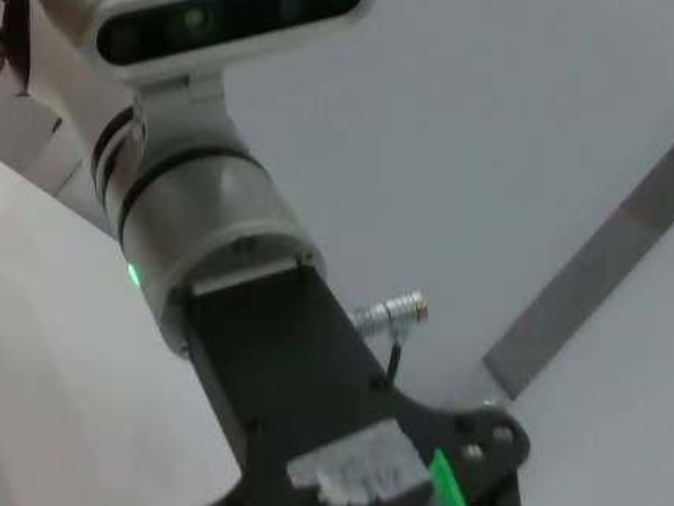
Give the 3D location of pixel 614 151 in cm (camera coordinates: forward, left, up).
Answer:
(81.5, -23.1, 8.6)

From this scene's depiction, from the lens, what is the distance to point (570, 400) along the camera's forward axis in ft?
2.866

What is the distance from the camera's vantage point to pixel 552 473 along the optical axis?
84.6cm

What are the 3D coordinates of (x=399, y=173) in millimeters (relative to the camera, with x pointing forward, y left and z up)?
(777, -51, 65)

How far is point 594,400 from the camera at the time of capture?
0.852m

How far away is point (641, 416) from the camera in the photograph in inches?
31.63

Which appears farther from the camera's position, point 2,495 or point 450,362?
point 450,362

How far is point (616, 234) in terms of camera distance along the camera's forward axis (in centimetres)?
87.2

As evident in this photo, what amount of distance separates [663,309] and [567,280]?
85 millimetres

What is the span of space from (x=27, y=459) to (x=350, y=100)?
43.5 centimetres

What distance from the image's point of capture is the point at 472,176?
0.792m

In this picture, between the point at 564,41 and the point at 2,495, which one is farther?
the point at 564,41

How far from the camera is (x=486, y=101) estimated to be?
763 mm

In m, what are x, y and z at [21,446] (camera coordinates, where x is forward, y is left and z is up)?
(0.381, 0.125, -0.077)

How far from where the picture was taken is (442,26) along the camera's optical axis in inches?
28.62

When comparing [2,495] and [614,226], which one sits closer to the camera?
[2,495]

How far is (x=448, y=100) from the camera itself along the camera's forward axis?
2.483 feet

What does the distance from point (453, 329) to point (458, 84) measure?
227 mm

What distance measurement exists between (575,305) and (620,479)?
0.569 feet

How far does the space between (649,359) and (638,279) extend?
0.284ft

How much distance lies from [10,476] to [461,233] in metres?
0.518
